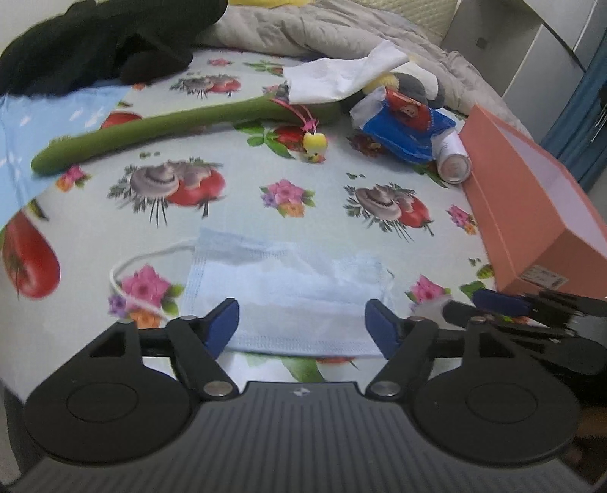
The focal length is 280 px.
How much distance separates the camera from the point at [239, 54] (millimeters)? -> 548 mm
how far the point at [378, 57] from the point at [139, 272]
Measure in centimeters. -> 39.9 cm
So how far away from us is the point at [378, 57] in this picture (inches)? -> 13.3 in
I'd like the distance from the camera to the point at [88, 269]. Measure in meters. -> 0.179 m
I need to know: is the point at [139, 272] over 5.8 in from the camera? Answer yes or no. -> yes
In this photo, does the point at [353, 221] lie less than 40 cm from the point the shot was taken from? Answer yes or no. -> yes
